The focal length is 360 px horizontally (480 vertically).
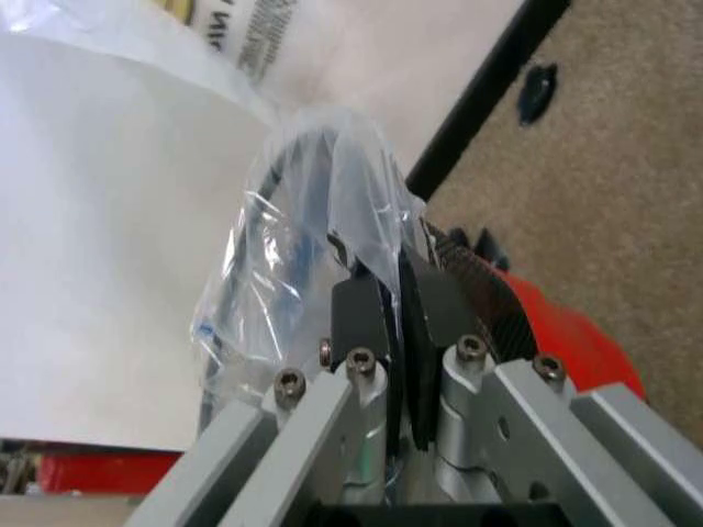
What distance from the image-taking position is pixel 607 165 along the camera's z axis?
347 mm

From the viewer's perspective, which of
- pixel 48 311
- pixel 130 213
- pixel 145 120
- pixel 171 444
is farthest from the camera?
pixel 171 444

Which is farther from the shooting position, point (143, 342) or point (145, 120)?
point (143, 342)

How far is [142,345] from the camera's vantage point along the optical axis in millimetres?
630

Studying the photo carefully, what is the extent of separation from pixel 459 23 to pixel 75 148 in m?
0.46

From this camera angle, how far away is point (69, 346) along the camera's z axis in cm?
59.8

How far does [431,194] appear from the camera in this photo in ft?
1.77

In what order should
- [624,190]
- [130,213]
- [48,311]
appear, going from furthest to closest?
1. [48,311]
2. [130,213]
3. [624,190]

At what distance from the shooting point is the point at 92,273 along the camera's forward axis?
0.52 m

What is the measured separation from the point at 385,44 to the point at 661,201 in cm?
29.2

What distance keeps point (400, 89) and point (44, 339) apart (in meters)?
0.63

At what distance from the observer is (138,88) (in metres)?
0.39

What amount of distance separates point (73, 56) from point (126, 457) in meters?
0.76

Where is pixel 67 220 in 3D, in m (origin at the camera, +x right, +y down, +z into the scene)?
(-0.365, -0.045, 0.462)

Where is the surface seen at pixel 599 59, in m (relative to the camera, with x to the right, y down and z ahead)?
(0.266, -0.164, 0.374)

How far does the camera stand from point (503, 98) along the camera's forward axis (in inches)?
18.22

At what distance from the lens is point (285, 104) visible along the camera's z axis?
427 mm

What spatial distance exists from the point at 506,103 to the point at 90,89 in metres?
0.49

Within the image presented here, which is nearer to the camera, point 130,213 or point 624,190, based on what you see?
point 624,190

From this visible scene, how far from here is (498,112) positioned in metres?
0.47

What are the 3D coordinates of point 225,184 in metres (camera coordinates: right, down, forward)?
(-0.163, -0.081, 0.476)

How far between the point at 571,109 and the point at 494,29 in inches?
4.46

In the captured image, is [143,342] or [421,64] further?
[143,342]
